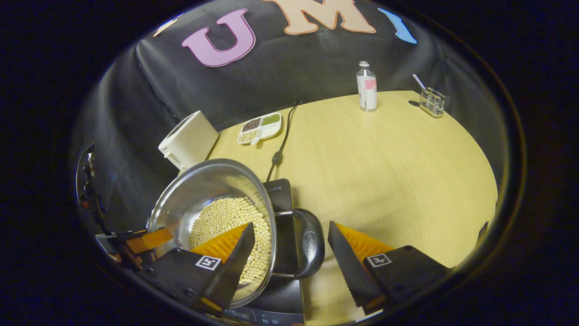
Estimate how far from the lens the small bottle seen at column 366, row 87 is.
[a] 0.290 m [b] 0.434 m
a
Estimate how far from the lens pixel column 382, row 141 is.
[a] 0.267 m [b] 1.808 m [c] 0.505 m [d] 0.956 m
a
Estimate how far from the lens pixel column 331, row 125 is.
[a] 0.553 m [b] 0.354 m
b
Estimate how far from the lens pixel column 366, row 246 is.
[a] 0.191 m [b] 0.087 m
b
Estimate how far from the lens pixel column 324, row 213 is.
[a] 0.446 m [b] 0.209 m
b
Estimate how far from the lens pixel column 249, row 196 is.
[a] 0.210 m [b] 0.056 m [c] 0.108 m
a
